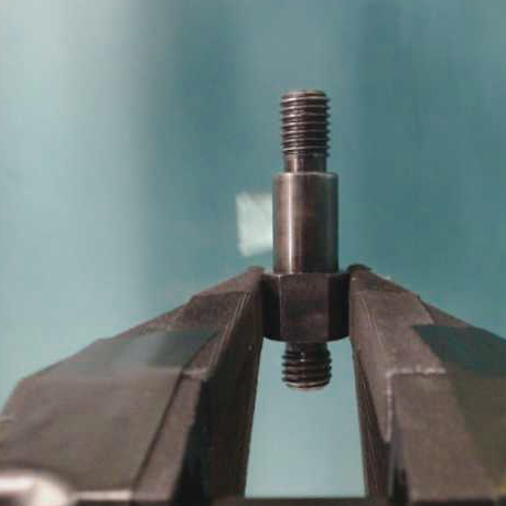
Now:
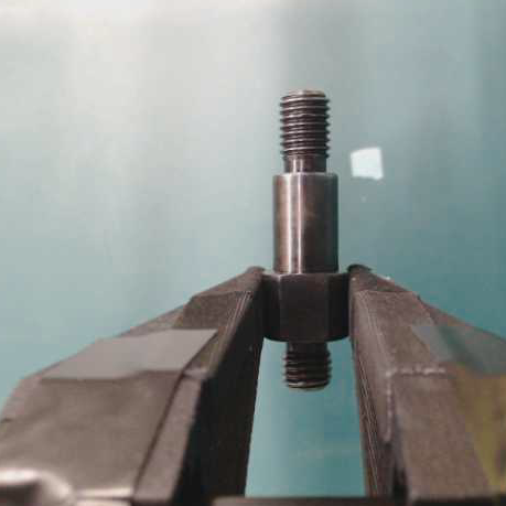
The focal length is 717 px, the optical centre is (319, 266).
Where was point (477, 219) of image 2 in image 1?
[380, 26]
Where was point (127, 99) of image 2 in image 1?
out of view
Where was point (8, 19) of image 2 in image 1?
out of view
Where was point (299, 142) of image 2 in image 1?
moved
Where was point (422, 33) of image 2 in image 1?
out of view
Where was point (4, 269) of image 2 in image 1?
out of view
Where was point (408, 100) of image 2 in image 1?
out of view
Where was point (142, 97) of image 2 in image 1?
out of view
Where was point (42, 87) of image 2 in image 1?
out of view
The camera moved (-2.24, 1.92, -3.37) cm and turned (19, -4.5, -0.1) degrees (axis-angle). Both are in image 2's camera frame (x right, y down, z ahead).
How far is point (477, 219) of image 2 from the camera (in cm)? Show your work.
In image 1: (380, 26)
Lens distortion: small
With the camera's turn undone = (380, 26) rotated by (-19, 4.5, 0.1) degrees = (433, 271)
Disparity in y = 271 - 219 = 52 px
Pixels from centre = 271 - 266 = 5 px
Depth = (focal length * move down - pixels from centre * move ahead) / disparity = (717 * 1.92 - 5 * (-3.37)) / 52 = (1376.64 - (-16.85)) / 52 = 1393.49 / 52 = 26.8 cm
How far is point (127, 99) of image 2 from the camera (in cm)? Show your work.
In image 1: out of view, so can't triangulate
Estimated depth: about 29.7 cm
